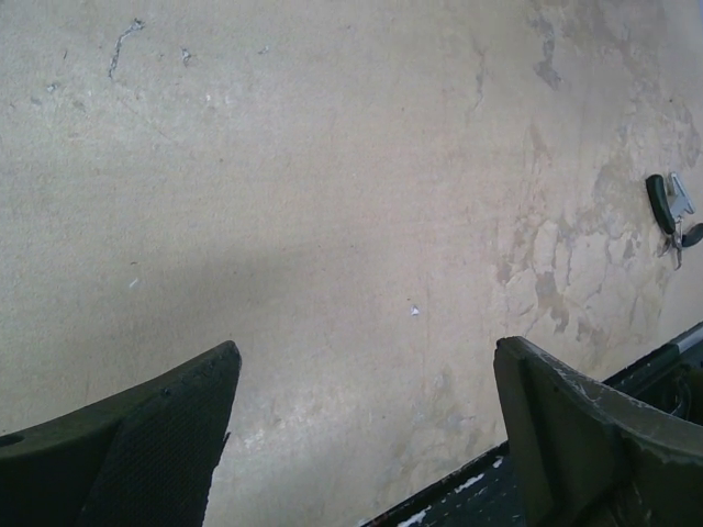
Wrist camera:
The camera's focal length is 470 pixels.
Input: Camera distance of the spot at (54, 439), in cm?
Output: 7.7 cm
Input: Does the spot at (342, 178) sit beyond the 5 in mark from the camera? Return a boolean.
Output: true
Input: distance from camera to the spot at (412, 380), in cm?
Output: 25.7 cm
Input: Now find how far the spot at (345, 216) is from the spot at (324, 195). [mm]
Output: 15 mm
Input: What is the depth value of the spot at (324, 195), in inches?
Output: 9.4 in
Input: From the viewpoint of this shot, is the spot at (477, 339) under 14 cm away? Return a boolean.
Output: false
